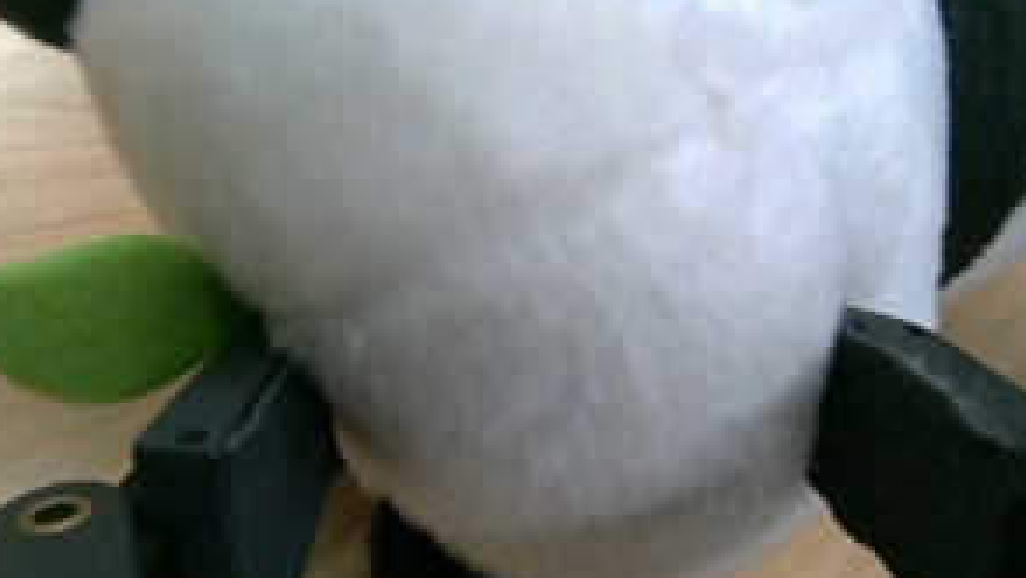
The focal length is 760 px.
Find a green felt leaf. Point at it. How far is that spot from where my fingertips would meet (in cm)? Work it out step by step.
Where the fingertips would meet: pixel (565, 360), depth ≈ 11.2 cm
Green felt leaf: pixel (92, 320), depth ≈ 8.5 cm
Ahead = object depth − fingertip depth = 8.5 − 11.2 = -2.7 cm
Right of the fingertips ≈ -5.5 cm
Down from the fingertips ≈ -0.5 cm
Straight-line distance = √(ahead² + right² + down²) = √((-2.7)² + (-5.5)² + (-0.5)²) = 6.1 cm
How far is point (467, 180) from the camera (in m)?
0.084
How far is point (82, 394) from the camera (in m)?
0.089
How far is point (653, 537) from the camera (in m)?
0.105
